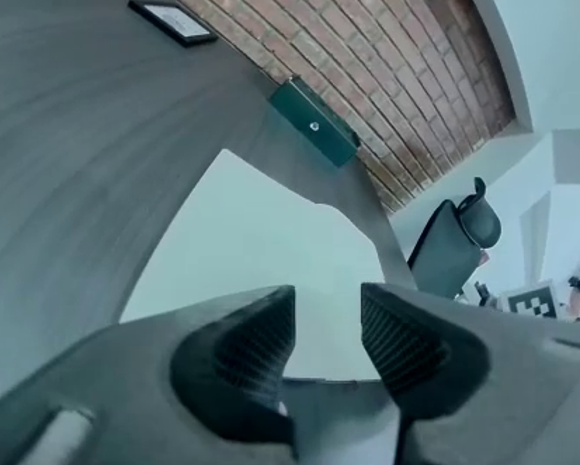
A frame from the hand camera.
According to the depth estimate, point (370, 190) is 61.4 cm from the camera.
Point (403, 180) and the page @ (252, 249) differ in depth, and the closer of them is the page @ (252, 249).
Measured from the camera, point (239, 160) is 25.5 cm away.
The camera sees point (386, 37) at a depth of 42.1 cm.
